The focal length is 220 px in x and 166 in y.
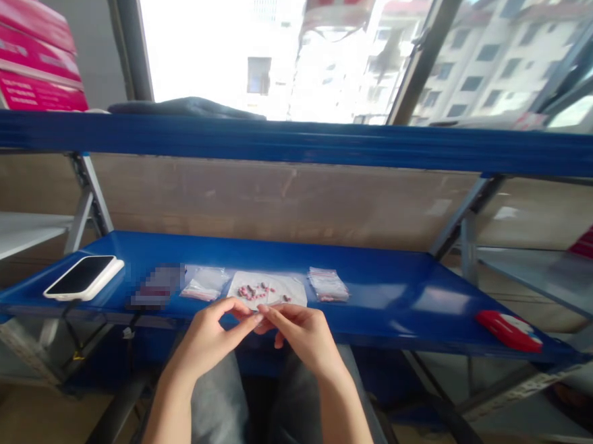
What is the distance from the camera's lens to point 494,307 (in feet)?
2.085

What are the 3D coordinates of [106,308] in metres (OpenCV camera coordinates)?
(-0.408, 0.252, 0.383)

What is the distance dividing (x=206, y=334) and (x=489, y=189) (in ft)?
2.812

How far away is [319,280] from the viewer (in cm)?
54.8

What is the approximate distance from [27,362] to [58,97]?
83.5cm

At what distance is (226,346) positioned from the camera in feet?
0.748

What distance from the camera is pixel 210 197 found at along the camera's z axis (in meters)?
1.189

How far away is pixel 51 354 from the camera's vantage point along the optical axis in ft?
1.481

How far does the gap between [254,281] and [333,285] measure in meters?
0.187

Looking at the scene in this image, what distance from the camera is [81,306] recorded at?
1.087 ft

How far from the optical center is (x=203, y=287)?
436 mm

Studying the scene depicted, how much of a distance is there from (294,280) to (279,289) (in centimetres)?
5.6

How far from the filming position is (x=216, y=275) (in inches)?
18.96

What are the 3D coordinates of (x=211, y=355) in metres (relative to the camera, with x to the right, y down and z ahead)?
(-0.092, 0.195, 0.216)

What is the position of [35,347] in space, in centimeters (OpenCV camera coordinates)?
(-66.1, 43.1, 40.8)

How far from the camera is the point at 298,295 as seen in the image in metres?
0.486
